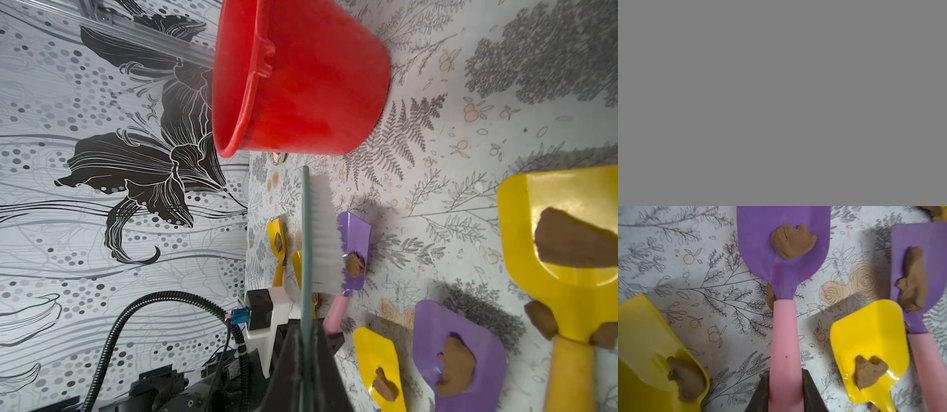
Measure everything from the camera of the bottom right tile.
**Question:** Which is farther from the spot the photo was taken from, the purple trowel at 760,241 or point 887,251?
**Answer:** I'd go with point 887,251.

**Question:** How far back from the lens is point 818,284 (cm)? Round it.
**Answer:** The depth is 12 centimetres.

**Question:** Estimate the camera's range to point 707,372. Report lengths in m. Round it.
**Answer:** Roughly 0.10 metres from the viewpoint.

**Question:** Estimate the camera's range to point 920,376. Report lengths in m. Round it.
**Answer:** 0.12 metres or so.

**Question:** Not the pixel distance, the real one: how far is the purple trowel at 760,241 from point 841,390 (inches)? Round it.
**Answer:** Around 6 inches.

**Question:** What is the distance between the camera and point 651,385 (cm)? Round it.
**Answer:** It's about 9 centimetres away.

